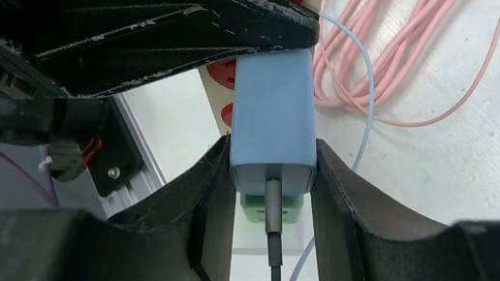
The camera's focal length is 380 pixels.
What's the blue charger's width?
Answer: About 1.0 in across.
length the blue charger please
Answer: It's 1.6 in long.
